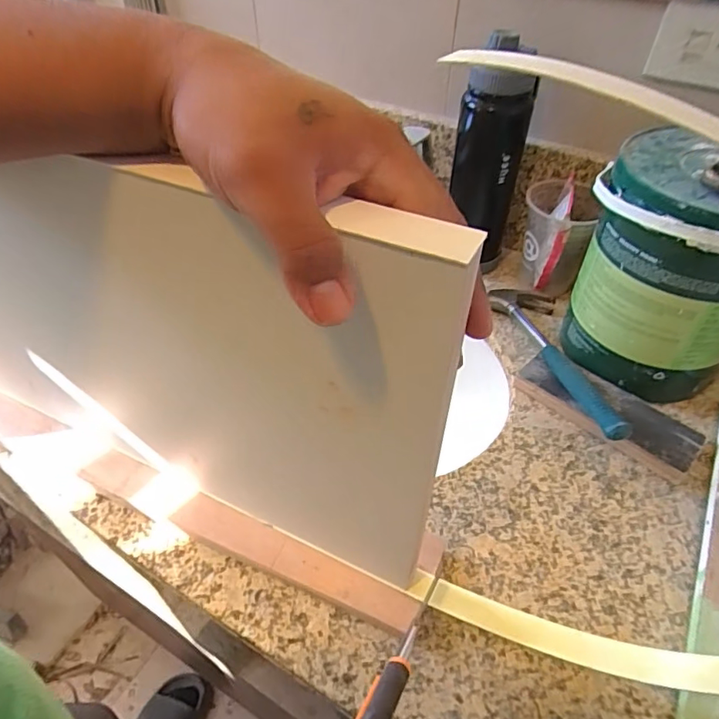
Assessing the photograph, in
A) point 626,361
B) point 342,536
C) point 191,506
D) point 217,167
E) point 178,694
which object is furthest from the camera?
point 178,694

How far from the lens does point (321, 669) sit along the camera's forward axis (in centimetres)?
37.8

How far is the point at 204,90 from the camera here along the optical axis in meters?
0.187

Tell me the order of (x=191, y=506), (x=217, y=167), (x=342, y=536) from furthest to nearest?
1. (x=191, y=506)
2. (x=342, y=536)
3. (x=217, y=167)

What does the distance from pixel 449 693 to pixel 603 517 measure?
202 mm

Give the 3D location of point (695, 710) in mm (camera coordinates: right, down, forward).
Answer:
(223, 233, 346)

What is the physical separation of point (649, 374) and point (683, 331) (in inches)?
2.53

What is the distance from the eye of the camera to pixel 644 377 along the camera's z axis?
52.8 centimetres

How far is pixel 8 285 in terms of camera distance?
0.381m

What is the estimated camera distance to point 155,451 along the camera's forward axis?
0.443 metres

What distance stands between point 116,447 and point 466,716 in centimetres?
36.3

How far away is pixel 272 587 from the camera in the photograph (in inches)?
16.39

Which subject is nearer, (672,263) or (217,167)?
(217,167)

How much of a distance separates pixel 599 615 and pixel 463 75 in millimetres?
639

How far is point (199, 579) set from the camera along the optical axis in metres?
0.421

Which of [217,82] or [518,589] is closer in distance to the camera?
[217,82]

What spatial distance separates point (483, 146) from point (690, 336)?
0.314 metres

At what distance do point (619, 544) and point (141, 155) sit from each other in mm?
455

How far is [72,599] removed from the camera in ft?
4.268

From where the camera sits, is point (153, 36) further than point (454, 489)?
No

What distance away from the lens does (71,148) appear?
22.3 centimetres

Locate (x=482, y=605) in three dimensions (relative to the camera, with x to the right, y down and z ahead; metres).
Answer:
(0.090, 0.181, 0.383)

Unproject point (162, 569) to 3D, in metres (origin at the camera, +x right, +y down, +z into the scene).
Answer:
(-0.161, 0.172, 0.426)
